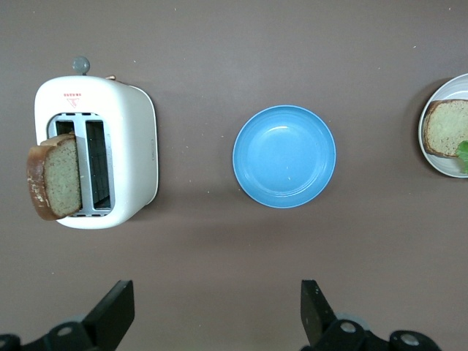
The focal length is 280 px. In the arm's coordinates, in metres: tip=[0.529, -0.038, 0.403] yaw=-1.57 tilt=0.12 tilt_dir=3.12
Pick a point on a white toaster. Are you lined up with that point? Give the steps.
White toaster: at (110, 113)
Where the gripper would land: (231, 166)
Error right in the image ≈ -0.162 m
Error up in the image ≈ 0.105 m
Image right, in the arm's axes = (cos(yaw), sin(yaw)) = (cos(-1.57), sin(-1.57)) = (0.001, -1.000)
Image up, in the arm's axes = (-sin(yaw), cos(yaw)) = (1.000, 0.001)
Move = error right · image right + error up · image up = -0.162 · (0.001, -1.000) + 0.105 · (1.000, 0.001) = (0.105, 0.162) m
Goal = tip + move = (0.529, -0.038) + (0.105, 0.162) = (0.634, 0.124) m
Length of the move = √(0.105² + 0.162²) = 0.193 m
Lined up (within 0.02 m)? 0.193 ≥ 0.02, so no
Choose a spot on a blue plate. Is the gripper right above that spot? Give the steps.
Blue plate: at (285, 151)
Where the gripper would land: (231, 166)
Error right in the image ≈ 0.107 m
Error up in the image ≈ 0.028 m
Image right, in the arm's axes = (cos(yaw), sin(yaw)) = (cos(-1.57), sin(-1.57)) = (0.001, -1.000)
Image up, in the arm's axes = (-sin(yaw), cos(yaw)) = (1.000, 0.001)
Move = error right · image right + error up · image up = 0.107 · (0.001, -1.000) + 0.028 · (1.000, 0.001) = (0.028, -0.107) m
Goal = tip + move = (0.529, -0.038) + (0.028, -0.107) = (0.557, -0.145) m
Length of the move = √(0.028² + (-0.107)²) = 0.111 m
Lined up (within 0.02 m)? 0.111 ≥ 0.02, so no
